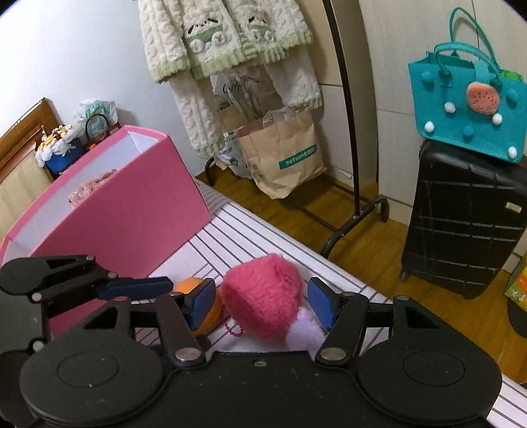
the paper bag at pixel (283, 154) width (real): 32 cm
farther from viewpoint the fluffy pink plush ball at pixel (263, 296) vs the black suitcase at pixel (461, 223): the black suitcase
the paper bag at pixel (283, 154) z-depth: 94 cm
